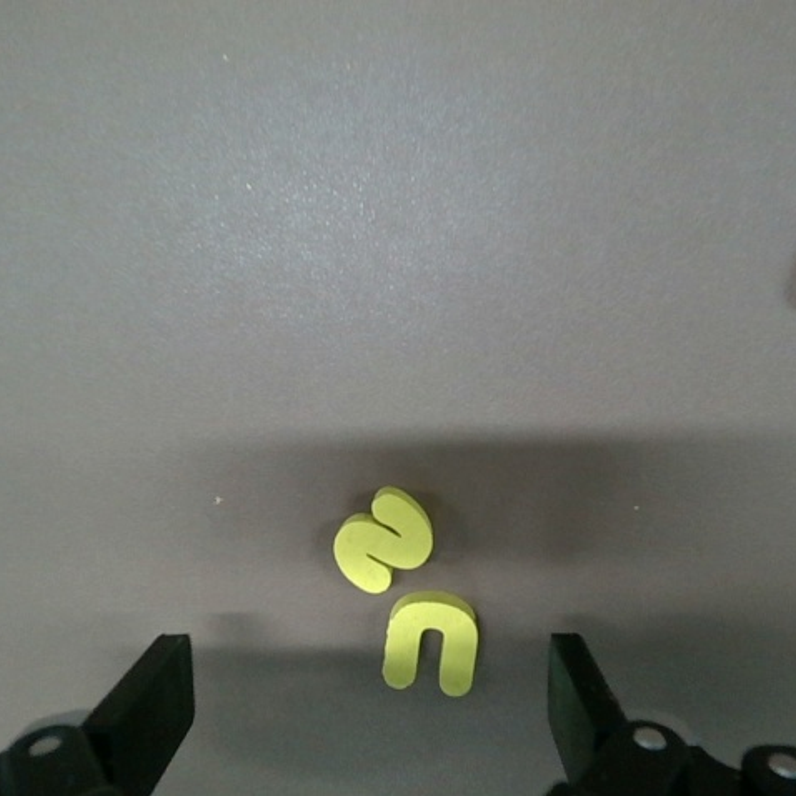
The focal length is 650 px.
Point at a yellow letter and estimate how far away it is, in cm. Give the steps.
Pixel: (423, 611)
Edge pixels: (386, 636), (477, 647)
Size in pixels = sqrt((477 - 386)^2 + (647 - 636)^2) = 92 px
Physical size ≈ 2.3 cm
Distance from the camera = focal length * physical size / size in pixels = 650 * 2.3 / 92 = 16.2 cm
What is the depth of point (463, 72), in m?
0.15
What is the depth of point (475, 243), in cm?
15.8
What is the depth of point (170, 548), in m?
0.17
